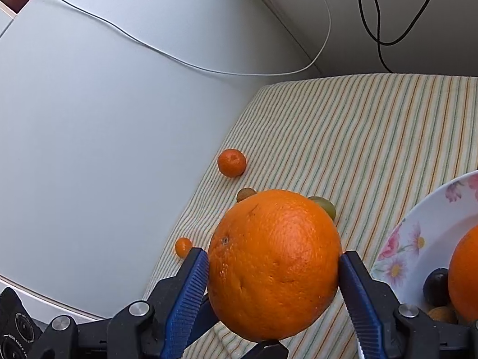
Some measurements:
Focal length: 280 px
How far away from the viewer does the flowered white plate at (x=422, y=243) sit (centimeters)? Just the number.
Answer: 15.9
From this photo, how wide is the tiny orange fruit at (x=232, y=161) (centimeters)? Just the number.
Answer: 3.8
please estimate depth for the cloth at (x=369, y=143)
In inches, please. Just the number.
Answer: 9.9
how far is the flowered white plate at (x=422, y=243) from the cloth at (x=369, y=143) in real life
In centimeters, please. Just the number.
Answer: 12.1
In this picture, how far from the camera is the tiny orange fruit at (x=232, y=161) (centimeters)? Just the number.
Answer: 35.0
